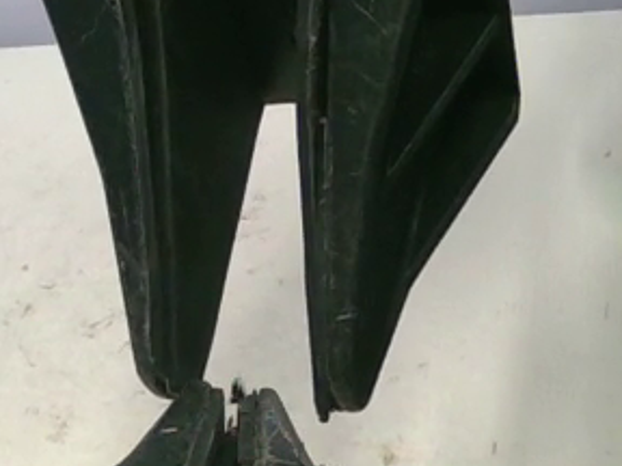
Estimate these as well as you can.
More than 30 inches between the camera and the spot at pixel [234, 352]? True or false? false
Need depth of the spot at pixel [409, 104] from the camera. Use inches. It's about 6.6 inches away.
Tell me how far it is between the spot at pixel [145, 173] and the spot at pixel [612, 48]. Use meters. Roughly 0.545 meters.
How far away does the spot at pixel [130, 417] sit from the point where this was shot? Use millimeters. Its depth is about 424 millimeters.
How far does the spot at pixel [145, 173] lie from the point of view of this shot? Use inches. I'd estimate 6.3 inches.
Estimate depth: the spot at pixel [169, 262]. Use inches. Roughly 6.4 inches from the viewpoint.
